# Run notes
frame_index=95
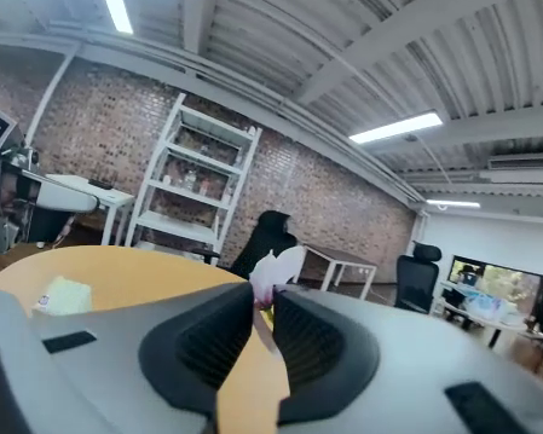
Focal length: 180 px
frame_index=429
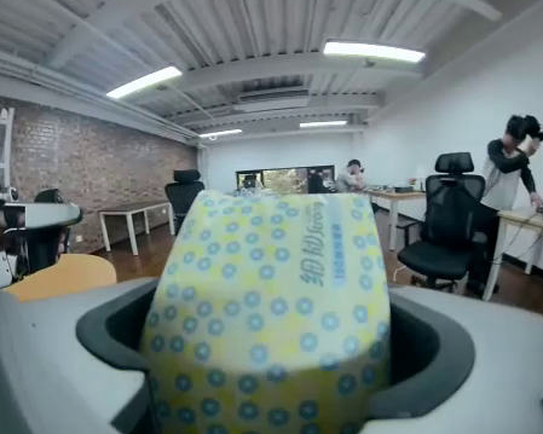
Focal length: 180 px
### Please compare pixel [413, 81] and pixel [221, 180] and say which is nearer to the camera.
Pixel [413, 81].

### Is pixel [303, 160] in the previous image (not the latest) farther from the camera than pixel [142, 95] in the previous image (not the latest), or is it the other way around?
Pixel [303, 160] in the previous image (not the latest).

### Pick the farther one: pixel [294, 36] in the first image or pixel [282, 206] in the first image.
Pixel [282, 206] in the first image.

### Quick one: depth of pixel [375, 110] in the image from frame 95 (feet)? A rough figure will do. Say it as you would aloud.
Seven feet.

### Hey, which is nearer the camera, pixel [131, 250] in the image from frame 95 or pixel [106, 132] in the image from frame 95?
Pixel [131, 250] in the image from frame 95.

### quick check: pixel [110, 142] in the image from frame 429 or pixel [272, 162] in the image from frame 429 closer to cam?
Pixel [110, 142] in the image from frame 429.

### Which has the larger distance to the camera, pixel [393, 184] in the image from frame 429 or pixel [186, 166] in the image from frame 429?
Pixel [186, 166] in the image from frame 429.

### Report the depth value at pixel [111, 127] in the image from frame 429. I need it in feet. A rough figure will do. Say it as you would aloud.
Eight feet.

